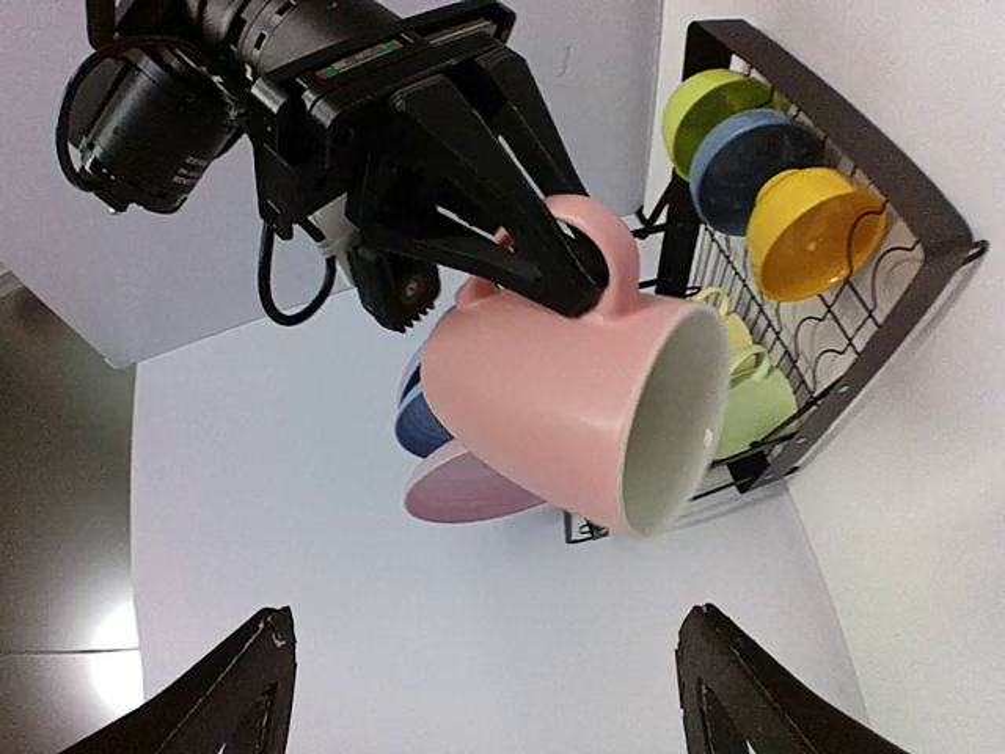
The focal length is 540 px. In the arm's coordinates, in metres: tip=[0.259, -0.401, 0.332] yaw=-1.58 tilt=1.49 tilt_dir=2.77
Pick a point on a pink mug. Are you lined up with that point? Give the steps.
Pink mug: at (573, 409)
Going straight down, the gripper lands: right of the image
Offset right in the image ≈ -0.029 m
Offset up in the image ≈ -0.061 m
Image right, in the arm's axes = (cos(yaw), sin(yaw)) = (cos(-1.58), sin(-1.58)) = (-0.009, -1.000)
Image up, in the arm's axes = (-sin(yaw), cos(yaw)) = (1.000, -0.009)
Move = offset right · image right + offset up · image up = -0.029 · (-0.009, -1.000) + (-0.061) · (1.000, -0.009) = (-0.061, 0.030) m
Goal = tip + move = (0.259, -0.401) + (-0.061, 0.030) = (0.198, -0.371) m
Distance to move = √((-0.061)² + 0.030²) = 0.068 m
Lined up (within 0.02 m)? 0.068 ≥ 0.02, so no
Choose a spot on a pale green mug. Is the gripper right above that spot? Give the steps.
Pale green mug: at (757, 412)
Going straight down, the gripper lands: right of the image
Offset right in the image ≈ 0.076 m, after correcting for the viewing angle (in raw pixels, the point is left of the landing spot)
Offset up in the image ≈ -0.368 m
Image right, in the arm's axes = (cos(yaw), sin(yaw)) = (cos(-1.58), sin(-1.58)) = (-0.009, -1.000)
Image up, in the arm's axes = (-sin(yaw), cos(yaw)) = (1.000, -0.009)
Move = offset right · image right + offset up · image up = 0.076 · (-0.009, -1.000) + (-0.368) · (1.000, -0.009) = (-0.369, -0.073) m
Goal = tip + move = (0.259, -0.401) + (-0.369, -0.073) = (-0.110, -0.474) m
Distance to move = √((-0.369)² + (-0.073)²) = 0.376 m
Lined up (within 0.02 m)? 0.376 ≥ 0.02, so no
